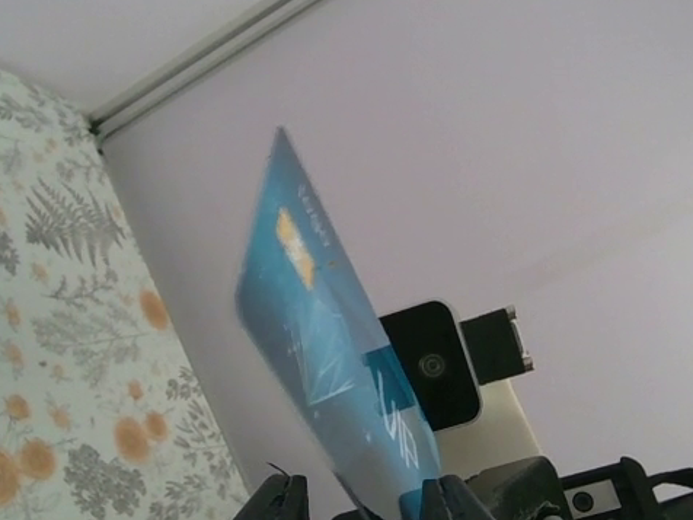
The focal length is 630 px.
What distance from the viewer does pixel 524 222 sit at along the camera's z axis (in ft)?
2.227

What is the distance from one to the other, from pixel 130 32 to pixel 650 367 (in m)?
0.652

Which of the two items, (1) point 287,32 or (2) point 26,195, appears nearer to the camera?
(2) point 26,195

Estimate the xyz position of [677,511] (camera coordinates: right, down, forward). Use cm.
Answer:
(12.5, 9.5, 23.1)

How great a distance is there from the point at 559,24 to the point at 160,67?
1.517 ft

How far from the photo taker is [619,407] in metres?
0.644

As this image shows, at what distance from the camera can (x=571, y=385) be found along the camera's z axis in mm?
656

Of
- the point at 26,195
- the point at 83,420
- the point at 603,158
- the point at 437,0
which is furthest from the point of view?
the point at 437,0

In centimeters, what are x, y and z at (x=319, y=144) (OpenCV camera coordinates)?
(-3.1, -13.3, 74.1)

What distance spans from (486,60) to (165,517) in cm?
56.2

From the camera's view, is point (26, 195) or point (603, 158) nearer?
point (26, 195)

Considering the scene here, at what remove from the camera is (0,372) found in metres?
0.445

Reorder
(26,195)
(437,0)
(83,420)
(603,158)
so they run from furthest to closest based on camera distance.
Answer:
(437,0)
(603,158)
(26,195)
(83,420)

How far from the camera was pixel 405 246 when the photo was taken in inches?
27.92

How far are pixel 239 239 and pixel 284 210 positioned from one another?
2.218ft

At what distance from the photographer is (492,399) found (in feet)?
0.697

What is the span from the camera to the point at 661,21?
657mm

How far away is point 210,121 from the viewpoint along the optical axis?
77.8 cm

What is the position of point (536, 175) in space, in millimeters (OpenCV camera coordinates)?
(205, -91, 679)

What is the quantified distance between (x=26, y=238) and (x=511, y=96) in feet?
1.654

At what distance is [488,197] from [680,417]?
0.985ft

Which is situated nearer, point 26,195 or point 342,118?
point 26,195

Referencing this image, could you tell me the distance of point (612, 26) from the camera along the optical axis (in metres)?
0.669
